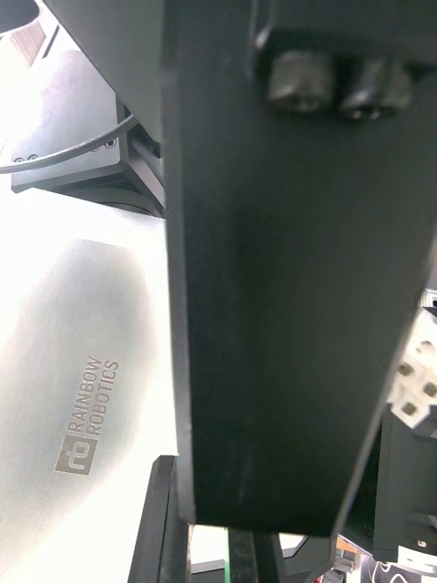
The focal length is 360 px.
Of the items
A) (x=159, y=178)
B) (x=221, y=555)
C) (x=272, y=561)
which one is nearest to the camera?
(x=272, y=561)

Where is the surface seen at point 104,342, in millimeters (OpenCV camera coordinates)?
(-57, 26, 188)

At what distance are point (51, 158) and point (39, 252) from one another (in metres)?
0.06

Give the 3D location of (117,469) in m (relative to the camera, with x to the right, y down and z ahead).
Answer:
(-0.048, 0.089, 0.180)

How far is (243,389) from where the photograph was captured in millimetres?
39

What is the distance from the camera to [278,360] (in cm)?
3.8

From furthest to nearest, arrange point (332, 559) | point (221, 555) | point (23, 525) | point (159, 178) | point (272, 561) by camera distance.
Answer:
point (159, 178) > point (332, 559) > point (221, 555) > point (23, 525) > point (272, 561)

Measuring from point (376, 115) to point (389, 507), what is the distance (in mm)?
333

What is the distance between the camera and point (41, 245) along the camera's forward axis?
187 millimetres

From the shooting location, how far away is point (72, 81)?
26.9cm

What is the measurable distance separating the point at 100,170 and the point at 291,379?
24.9 centimetres

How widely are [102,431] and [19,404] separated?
4.2 centimetres

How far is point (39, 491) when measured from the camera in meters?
0.17

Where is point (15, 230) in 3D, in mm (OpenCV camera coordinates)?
(-110, -35, 198)

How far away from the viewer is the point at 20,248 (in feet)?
0.62

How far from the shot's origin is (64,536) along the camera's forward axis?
0.17m

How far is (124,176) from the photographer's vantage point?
0.854ft

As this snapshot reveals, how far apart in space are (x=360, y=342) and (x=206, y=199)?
22 millimetres

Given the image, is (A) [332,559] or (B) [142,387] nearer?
(B) [142,387]

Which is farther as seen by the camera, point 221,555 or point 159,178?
point 159,178

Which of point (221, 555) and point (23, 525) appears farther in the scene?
point (221, 555)

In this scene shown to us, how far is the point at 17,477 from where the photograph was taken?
16.5 cm

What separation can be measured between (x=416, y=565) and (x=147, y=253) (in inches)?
14.23
